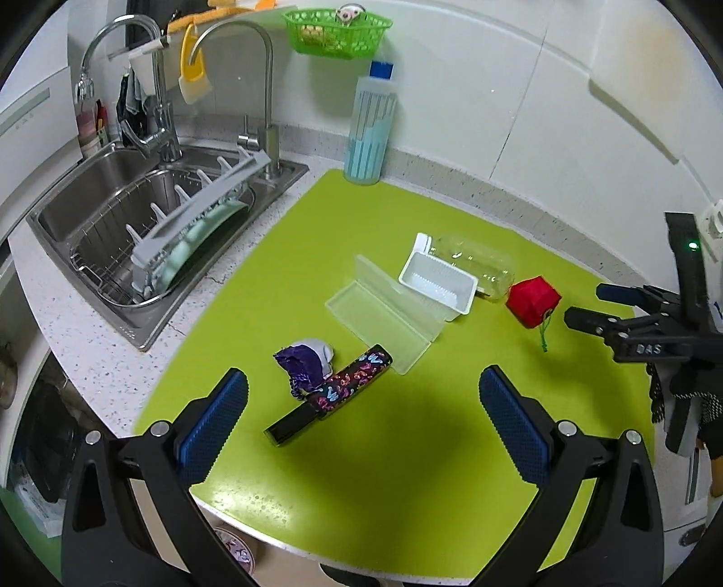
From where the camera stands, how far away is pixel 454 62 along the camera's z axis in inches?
11.53

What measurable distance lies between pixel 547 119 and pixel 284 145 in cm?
48.3

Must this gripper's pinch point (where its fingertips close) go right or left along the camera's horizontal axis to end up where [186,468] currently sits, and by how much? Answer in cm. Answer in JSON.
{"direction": "left", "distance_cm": 4.8}

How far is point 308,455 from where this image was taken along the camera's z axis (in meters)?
0.20

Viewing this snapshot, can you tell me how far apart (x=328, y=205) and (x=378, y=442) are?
32.1 centimetres

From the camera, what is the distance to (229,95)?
432 millimetres

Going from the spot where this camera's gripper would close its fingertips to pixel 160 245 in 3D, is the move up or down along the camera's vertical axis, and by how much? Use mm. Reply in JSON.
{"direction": "up", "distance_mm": 77}

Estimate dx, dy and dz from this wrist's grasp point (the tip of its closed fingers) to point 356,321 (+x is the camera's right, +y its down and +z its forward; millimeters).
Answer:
(-5, -5, 151)

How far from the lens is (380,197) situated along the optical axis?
425 mm

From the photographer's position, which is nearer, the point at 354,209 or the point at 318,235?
the point at 318,235

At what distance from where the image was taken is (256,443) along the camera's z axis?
7.64 inches

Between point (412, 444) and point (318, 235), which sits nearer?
point (412, 444)

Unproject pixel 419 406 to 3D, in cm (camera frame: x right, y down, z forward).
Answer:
(5.4, 10.5, 23.7)

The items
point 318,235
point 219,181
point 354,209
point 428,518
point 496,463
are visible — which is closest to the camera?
point 428,518

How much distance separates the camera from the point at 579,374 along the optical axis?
0.28m

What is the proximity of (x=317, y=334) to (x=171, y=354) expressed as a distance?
153 mm

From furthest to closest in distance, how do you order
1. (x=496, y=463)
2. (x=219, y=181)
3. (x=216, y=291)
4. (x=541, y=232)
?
(x=541, y=232) → (x=216, y=291) → (x=219, y=181) → (x=496, y=463)

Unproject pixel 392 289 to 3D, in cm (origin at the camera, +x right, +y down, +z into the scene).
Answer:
(2.9, -0.3, 25.6)

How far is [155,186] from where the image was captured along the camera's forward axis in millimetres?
431

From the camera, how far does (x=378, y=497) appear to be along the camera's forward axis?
181 mm

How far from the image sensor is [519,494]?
185mm

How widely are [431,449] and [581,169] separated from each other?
1.567ft

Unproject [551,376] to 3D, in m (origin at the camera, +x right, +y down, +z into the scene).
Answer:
(0.234, 0.104, 0.272)

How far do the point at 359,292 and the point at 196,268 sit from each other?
19.6cm

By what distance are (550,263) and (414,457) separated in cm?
39.9

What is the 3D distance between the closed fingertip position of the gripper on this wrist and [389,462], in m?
0.13

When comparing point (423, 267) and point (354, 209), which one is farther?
point (354, 209)
